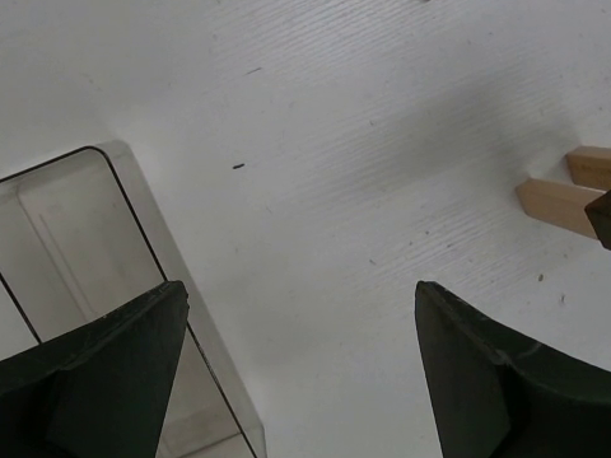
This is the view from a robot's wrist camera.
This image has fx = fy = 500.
* **spatial distance the surface at (x=561, y=24) to the surface at (x=87, y=174):** 0.32 m
* **depth reading for the surface at (x=46, y=40):** 0.29 m
* **farther target (the surface at (x=415, y=430), the surface at (x=87, y=174)):** the surface at (x=415, y=430)
* **more distant: the surface at (x=186, y=94) or the surface at (x=341, y=360):** the surface at (x=341, y=360)
* **real distance the surface at (x=186, y=94) to the surface at (x=415, y=430):** 0.30 m
* **measured depth of the surface at (x=561, y=24):** 0.33 m
